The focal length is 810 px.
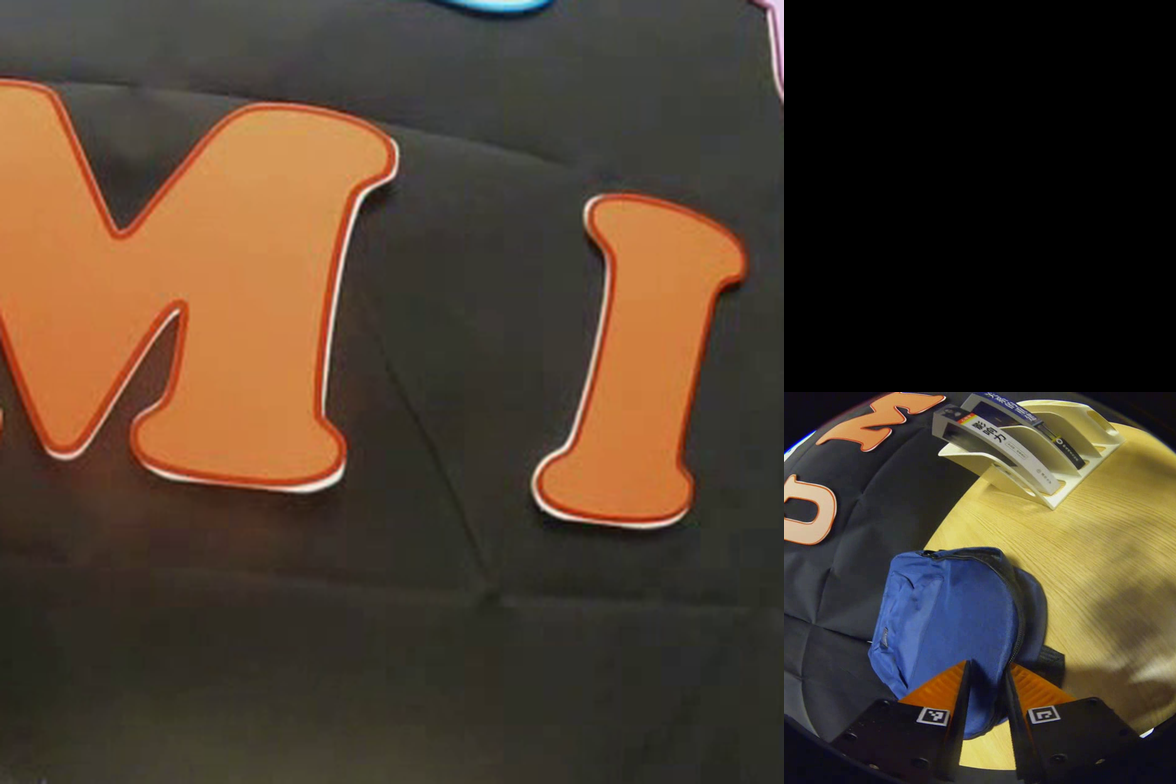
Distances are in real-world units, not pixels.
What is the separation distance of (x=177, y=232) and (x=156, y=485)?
201mm

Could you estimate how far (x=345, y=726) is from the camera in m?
0.580

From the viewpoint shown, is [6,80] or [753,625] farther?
[753,625]

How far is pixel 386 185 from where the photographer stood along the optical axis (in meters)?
0.559

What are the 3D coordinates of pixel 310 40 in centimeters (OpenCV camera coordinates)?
(-4.8, -31.0, 55.0)

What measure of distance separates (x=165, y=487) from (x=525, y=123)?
416mm

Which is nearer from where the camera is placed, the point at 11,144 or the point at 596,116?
the point at 11,144

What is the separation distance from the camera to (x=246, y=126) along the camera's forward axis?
531 millimetres

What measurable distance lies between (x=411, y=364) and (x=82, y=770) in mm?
450

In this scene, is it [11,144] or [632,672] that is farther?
[632,672]

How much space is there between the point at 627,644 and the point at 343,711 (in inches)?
9.87

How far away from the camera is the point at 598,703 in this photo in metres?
0.619

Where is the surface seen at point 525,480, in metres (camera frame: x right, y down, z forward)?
(0.101, 0.073, 0.591)

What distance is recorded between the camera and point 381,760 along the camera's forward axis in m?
0.590

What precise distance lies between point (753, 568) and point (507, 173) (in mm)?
431

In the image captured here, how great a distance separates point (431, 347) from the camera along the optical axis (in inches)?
22.47

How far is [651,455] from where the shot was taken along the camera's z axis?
61.2 centimetres

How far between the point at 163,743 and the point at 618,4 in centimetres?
82.8

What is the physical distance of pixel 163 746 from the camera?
1.804ft

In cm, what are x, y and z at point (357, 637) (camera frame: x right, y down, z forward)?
(-2.4, 20.9, 57.2)

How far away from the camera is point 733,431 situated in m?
0.636
